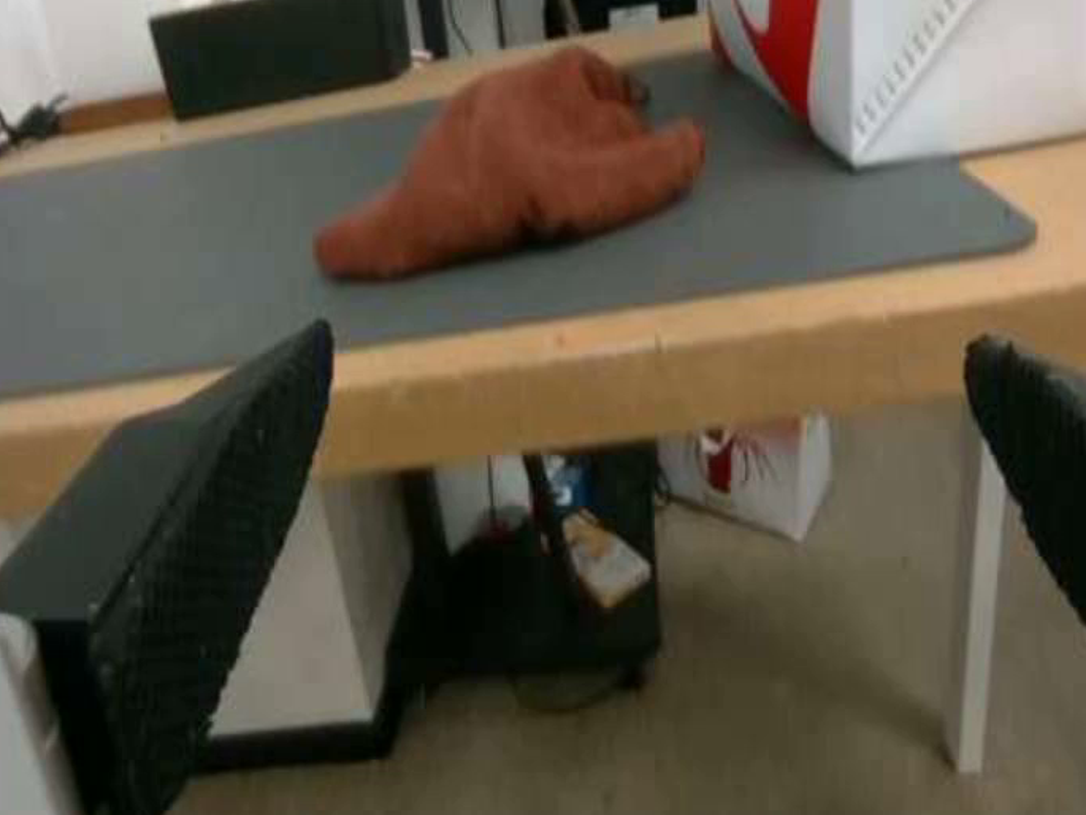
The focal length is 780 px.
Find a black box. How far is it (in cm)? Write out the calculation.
Position in the image: (333, 35)
Endpoints: (163, 68), (404, 23)
Apparent size = sqrt((404 - 163)**2 + (68 - 23)**2) = 245 px
Physical size ~ 24.3 cm
Depth = focal length * physical size / apparent size = 780 * 24.3 / 245 = 77.4 cm
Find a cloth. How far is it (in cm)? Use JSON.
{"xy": [544, 151], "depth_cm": 28.5}
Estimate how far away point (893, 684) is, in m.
1.125
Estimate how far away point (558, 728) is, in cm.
116.8
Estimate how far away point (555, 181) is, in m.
0.275
